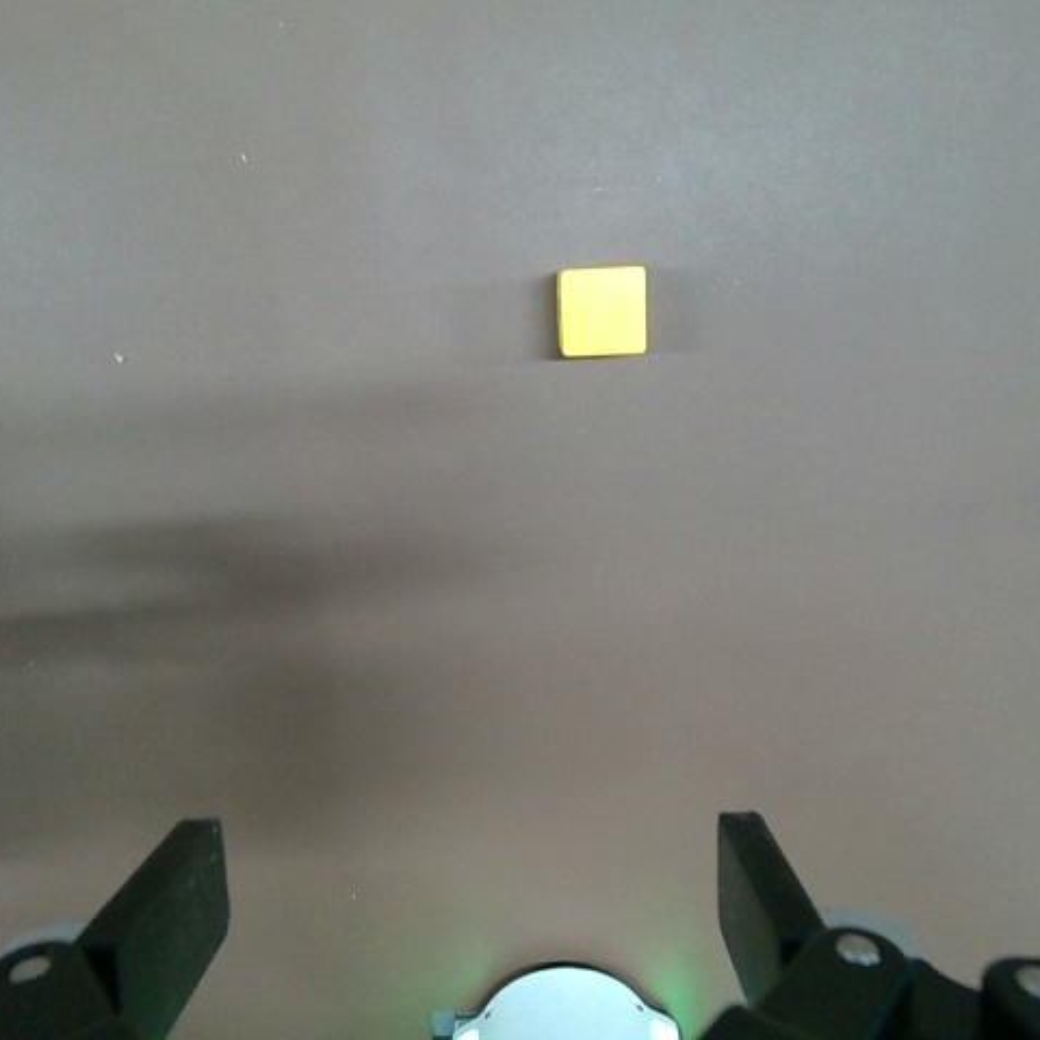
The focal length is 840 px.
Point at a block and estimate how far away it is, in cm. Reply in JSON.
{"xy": [601, 302], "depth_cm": 48.9}
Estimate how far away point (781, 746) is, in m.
0.620
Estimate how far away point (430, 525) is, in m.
0.570
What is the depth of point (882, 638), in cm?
59.5
